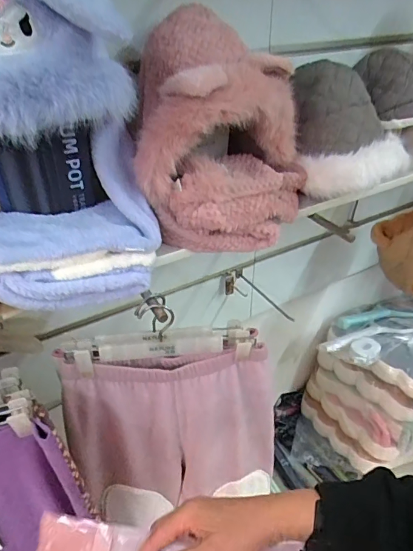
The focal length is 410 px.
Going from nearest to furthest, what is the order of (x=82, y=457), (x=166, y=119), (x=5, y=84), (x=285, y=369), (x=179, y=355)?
1. (x=5, y=84)
2. (x=166, y=119)
3. (x=179, y=355)
4. (x=82, y=457)
5. (x=285, y=369)

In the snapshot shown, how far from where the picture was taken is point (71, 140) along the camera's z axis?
1.889 feet

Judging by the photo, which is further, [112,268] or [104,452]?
[104,452]

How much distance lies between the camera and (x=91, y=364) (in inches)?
26.01

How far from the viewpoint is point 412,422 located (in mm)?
1336

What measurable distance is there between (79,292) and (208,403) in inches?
13.00

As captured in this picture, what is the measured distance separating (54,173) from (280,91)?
34.6cm

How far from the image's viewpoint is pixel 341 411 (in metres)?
1.52

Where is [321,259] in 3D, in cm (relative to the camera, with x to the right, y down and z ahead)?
(35.1, -4.9, 126.7)

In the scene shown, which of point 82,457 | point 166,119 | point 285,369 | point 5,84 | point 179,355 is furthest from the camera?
point 285,369

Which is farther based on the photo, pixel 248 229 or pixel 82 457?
pixel 82 457

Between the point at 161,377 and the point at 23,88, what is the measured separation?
0.47 m

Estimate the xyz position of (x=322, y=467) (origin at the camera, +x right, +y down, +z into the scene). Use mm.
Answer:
(436, 723, 1565)

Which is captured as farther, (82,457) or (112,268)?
(82,457)

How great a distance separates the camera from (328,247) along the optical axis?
122.0 centimetres

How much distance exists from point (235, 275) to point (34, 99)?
0.73m

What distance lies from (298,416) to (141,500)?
36.71 inches

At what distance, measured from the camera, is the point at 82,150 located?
595mm

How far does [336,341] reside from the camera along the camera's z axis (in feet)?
4.60

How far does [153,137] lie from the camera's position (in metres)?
0.60

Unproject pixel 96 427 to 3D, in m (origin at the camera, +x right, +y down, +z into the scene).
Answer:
(-0.200, 0.275, 0.754)

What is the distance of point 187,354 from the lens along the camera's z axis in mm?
676

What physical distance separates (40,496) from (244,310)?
2.351ft
